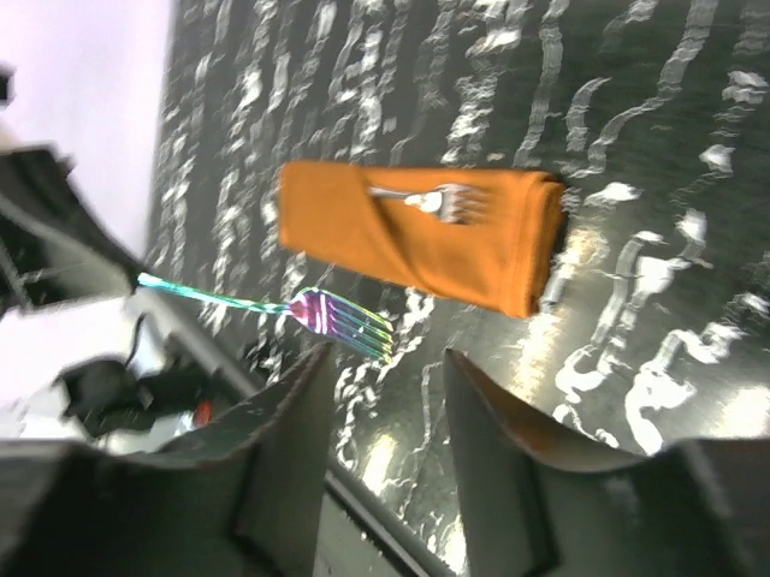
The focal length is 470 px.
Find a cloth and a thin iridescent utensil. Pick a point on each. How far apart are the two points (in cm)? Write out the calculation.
Cloth: pixel (493, 263), depth ≈ 28.9 cm
Thin iridescent utensil: pixel (321, 311), depth ≈ 21.4 cm
Difference in the image plane ≈ 9.8 cm
Depth difference = 28.9 − 21.4 = 7.5 cm
Total distance = √(difference in the image plane² + depth difference²) = √(9.8² + 7.5²) = 12.3 cm
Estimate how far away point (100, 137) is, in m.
0.680
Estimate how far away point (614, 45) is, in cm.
25.4
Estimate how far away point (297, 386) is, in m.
0.103
